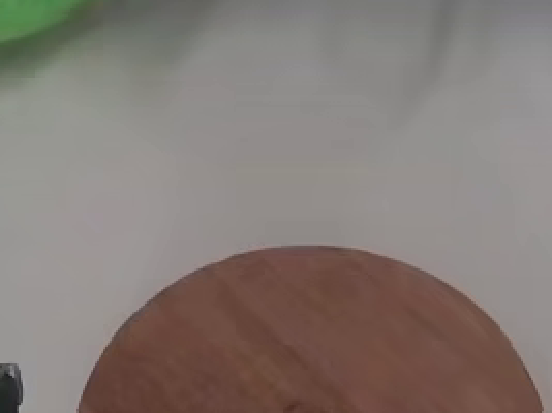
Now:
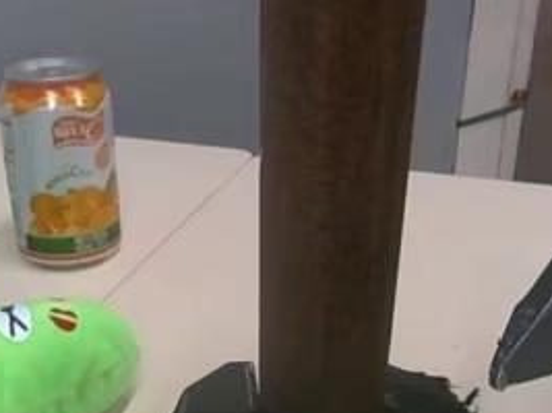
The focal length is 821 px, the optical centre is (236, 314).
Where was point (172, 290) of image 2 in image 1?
out of view
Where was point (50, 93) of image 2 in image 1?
out of view
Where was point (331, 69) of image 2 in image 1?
out of view
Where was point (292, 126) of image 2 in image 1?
moved
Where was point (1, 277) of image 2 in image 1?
out of view
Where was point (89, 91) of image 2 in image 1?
out of view
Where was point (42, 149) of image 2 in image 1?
out of view
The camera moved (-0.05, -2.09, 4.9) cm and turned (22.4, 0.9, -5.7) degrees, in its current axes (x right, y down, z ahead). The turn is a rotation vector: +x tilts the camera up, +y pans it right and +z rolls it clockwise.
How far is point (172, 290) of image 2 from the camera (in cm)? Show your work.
In image 1: out of view, so can't triangulate
Depth ≈ 45.7 cm
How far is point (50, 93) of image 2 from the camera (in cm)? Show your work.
In image 1: out of view, so can't triangulate
Depth ≈ 44.9 cm
